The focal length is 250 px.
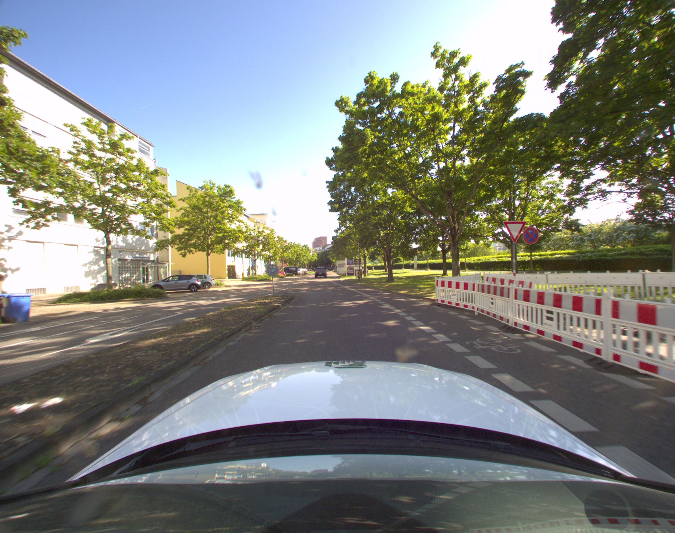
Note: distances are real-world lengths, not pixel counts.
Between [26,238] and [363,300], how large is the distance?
22966 mm

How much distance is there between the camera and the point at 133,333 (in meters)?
6.64

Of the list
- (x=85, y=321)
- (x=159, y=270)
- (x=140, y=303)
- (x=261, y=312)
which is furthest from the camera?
(x=159, y=270)

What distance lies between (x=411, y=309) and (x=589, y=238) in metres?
48.4

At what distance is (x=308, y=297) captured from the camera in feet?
44.5

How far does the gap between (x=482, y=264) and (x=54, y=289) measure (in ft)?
156

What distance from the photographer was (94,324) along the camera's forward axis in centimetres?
850

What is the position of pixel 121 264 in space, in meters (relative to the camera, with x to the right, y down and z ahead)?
(-21.43, -0.02, 24.55)

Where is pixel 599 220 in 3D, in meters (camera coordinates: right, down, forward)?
(43.97, -7.43, 43.08)

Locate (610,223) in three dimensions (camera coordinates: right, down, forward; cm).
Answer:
(4350, -667, 4091)

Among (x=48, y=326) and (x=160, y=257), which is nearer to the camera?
(x=48, y=326)

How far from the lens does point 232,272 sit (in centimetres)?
4973

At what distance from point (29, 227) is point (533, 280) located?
1015 inches

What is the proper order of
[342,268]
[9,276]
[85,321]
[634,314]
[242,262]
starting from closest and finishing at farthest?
[634,314] → [85,321] → [9,276] → [342,268] → [242,262]

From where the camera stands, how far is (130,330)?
6983 mm

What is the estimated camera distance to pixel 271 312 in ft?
28.0

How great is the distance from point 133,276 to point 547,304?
32.9m

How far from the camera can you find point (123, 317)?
32.0ft

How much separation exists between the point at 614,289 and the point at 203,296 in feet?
66.0

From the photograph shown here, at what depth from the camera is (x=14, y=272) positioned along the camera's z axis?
16.3 m

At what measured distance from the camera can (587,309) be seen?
13.2 feet

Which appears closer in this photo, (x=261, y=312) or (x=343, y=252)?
(x=261, y=312)

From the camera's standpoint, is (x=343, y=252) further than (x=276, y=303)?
Yes
